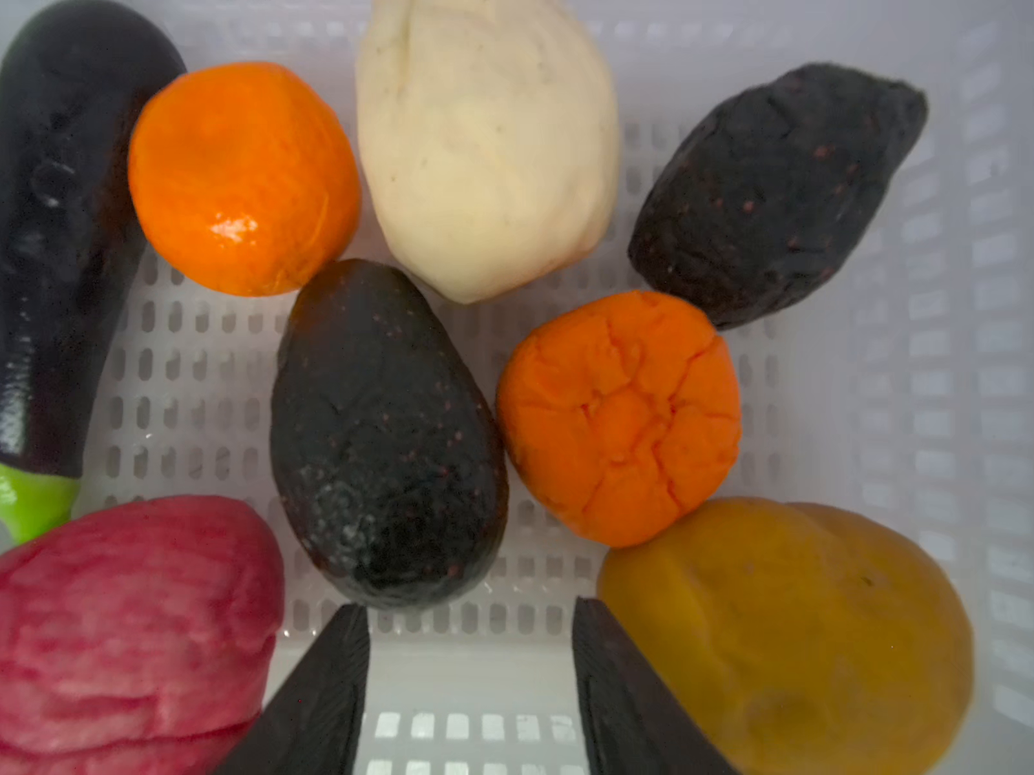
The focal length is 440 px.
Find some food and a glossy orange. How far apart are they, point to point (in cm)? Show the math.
Food: pixel (489, 127), depth ≈ 9.8 cm
Glossy orange: pixel (243, 170), depth ≈ 11.3 cm
Gap across the image ≈ 6.3 cm
Depth gap = 11.3 - 9.8 = 1.5 cm
Total distance = sqrt(gap across the image^2 + depth gap^2) = sqrt(6.3^2 + 1.5^2) = 6.5 cm
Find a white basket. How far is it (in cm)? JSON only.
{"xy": [920, 380], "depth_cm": 15.7}
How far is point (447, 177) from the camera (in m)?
0.101
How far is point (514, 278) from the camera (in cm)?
11.7
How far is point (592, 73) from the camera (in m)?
0.107
